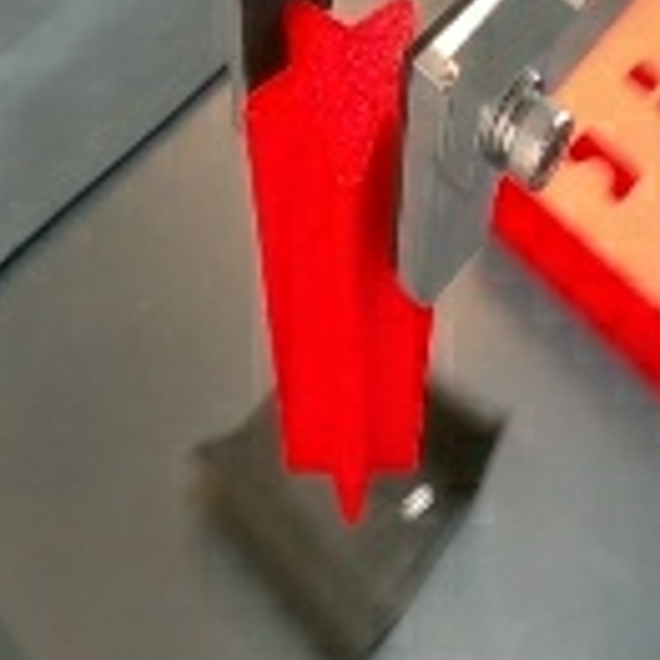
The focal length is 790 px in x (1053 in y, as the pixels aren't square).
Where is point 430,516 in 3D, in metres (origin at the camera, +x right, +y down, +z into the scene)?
(0.056, 0.077, 0.436)

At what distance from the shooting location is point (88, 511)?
438 mm

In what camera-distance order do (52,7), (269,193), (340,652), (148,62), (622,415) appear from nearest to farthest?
1. (269,193)
2. (340,652)
3. (622,415)
4. (52,7)
5. (148,62)

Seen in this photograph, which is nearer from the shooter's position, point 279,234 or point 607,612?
point 279,234

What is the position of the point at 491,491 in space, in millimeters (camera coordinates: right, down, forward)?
(92, 69, 451)

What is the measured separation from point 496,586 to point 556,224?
0.544 feet

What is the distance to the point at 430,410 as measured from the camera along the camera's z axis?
42.2 cm

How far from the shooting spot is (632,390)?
48.0 centimetres

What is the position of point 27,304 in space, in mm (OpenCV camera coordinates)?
(-190, -12, 490)

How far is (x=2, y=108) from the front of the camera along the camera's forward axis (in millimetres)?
492

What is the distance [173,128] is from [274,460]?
0.207 metres

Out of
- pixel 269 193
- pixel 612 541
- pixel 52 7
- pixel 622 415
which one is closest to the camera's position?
pixel 269 193

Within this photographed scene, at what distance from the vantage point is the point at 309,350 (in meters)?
0.161

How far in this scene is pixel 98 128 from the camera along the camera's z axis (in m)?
0.523

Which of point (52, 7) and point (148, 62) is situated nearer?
point (52, 7)

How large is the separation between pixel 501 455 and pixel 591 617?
8.2 cm

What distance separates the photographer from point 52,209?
0.509 m

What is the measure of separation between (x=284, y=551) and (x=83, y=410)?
148mm

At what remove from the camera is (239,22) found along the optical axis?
0.441ft

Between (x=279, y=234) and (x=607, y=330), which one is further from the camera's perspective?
(x=607, y=330)

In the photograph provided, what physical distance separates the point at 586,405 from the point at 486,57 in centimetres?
39.8

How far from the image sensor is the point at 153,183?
53.0 cm

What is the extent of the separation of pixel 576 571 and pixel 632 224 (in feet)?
0.514
